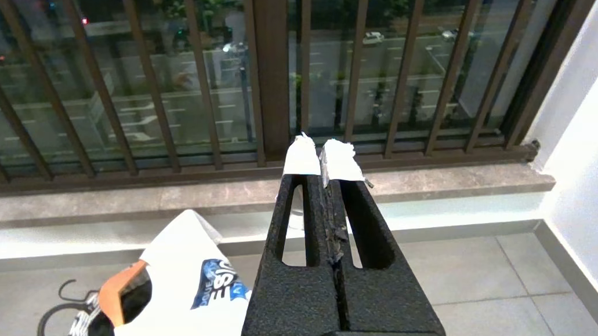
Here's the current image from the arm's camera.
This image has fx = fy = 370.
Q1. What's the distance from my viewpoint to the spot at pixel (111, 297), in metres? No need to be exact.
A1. 0.81 metres.

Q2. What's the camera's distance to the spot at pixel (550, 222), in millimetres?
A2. 1235 millimetres.

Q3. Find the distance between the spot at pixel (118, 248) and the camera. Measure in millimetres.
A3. 1198 millimetres.

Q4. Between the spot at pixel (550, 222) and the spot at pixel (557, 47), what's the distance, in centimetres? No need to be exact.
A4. 59 centimetres.

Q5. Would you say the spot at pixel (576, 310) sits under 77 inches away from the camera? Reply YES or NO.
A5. YES.

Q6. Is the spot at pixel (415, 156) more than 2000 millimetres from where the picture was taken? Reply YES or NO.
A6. NO.

